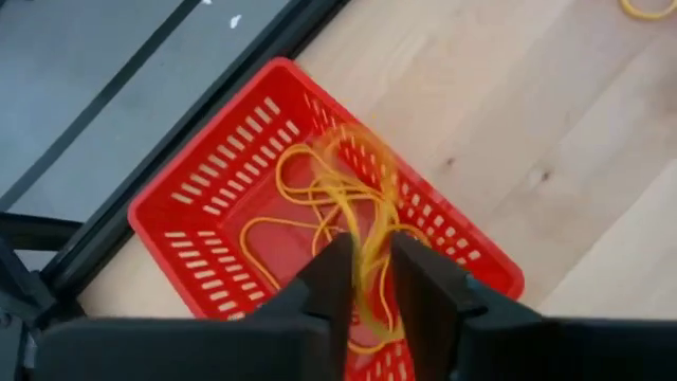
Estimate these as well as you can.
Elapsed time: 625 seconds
Question: Along the direction of approach, how far does the red basket located at (212,201) lie ahead of the tips?
Answer: 9.0 cm.

Question: Compute the lateral displacement of the red basket located at (212,201) from the center of the fingertips.
Answer: 8.6 cm left.

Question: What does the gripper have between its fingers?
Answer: Yellow rubber bands

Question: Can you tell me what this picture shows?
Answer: A dark gripper is handling yellow rubber bands over a red plastic basket on a light wooden surface.

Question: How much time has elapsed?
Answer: 625 seconds have elapsed.

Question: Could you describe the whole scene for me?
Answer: A red plastic basket with slotted sides sits on a pale wooden surface, with yellow rubber bands in it and a dark gripper reaching over it. Another yellow loop lies on the wood near the top right corner. On the left, a black frame or edge borders a grey area.

